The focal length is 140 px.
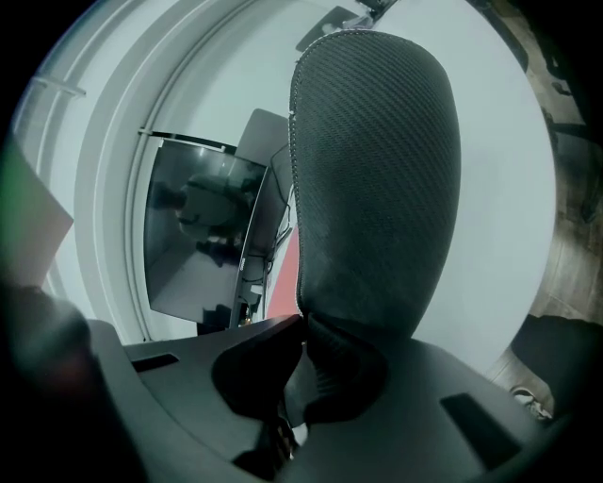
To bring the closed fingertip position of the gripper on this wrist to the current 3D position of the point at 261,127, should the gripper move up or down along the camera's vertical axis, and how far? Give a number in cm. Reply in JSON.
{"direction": "up", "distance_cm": 48.6}

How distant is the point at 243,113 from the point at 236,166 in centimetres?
61.1

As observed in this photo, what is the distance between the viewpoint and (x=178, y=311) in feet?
1.41

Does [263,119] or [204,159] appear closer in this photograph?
[204,159]

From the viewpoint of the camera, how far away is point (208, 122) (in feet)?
1.97

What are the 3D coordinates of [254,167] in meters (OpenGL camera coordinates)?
(-0.140, 0.220, -0.380)

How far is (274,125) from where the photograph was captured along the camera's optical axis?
1.488 ft

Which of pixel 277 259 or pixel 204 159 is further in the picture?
pixel 277 259

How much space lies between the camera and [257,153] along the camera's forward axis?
0.47 meters

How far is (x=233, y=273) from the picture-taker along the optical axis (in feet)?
1.49

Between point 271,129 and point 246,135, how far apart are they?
98 millimetres

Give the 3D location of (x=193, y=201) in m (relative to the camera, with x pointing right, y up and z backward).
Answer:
(-0.324, 0.123, -0.357)

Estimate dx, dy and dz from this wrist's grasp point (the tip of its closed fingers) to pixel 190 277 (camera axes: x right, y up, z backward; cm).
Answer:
(-38.1, -6.7, -31.0)

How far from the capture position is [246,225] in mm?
422

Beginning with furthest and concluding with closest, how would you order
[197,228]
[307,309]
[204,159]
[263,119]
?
[263,119]
[197,228]
[204,159]
[307,309]

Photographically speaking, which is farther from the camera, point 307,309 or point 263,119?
point 263,119

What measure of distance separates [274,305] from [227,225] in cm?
27.1

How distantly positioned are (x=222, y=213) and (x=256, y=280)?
315 mm

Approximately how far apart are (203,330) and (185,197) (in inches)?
47.04

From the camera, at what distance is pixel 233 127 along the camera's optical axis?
0.65m

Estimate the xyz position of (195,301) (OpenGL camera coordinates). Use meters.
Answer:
(-0.401, -0.218, -0.442)

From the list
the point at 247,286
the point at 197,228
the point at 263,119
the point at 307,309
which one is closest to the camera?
the point at 307,309

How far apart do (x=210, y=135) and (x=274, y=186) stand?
1.966 feet

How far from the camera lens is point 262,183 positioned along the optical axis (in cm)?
39.7

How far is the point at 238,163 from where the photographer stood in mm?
364

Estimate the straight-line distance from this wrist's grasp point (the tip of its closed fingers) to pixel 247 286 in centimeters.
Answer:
56.7
